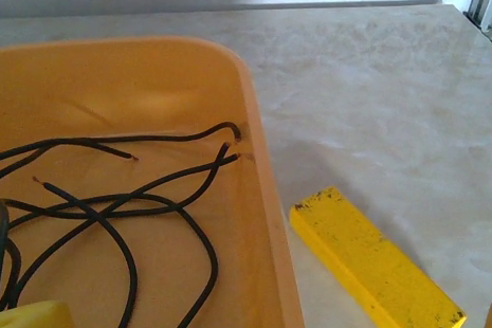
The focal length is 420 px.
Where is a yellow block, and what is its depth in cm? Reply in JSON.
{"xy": [416, 314], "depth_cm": 17.1}
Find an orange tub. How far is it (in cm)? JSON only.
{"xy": [8, 97], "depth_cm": 22.4}
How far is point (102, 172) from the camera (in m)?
0.242
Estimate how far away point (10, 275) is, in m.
0.187
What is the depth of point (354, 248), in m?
0.195
